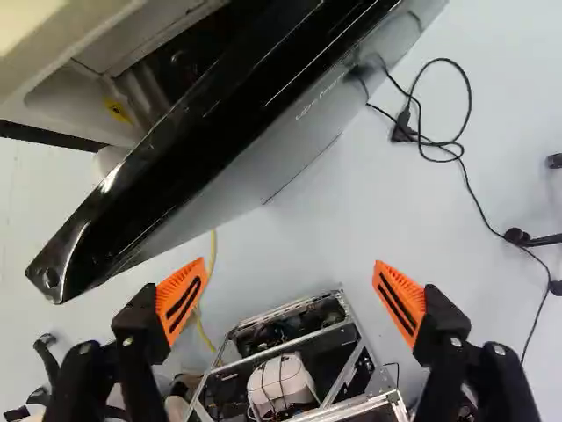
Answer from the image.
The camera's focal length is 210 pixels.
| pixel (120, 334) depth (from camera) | 10.0 cm |
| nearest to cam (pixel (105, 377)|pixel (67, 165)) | Pixel (105, 377) |
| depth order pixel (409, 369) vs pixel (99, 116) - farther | Pixel (409, 369) |
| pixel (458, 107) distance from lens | 85.7 cm |
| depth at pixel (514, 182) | 89.6 cm |
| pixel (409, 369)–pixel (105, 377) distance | 129.9 cm |
